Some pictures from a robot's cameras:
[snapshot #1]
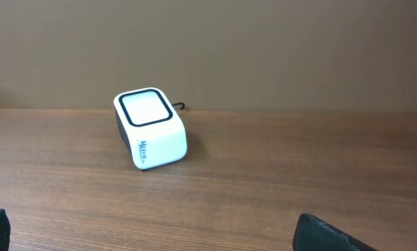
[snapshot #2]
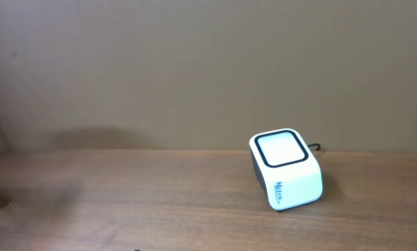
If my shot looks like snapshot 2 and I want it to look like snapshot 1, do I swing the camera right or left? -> Right
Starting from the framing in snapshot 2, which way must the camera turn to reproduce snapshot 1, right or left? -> Right
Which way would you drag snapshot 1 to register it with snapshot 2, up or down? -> Down
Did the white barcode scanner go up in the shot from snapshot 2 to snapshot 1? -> Yes
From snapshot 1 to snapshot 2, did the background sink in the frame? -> Yes
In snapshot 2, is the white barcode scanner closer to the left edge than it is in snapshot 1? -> No
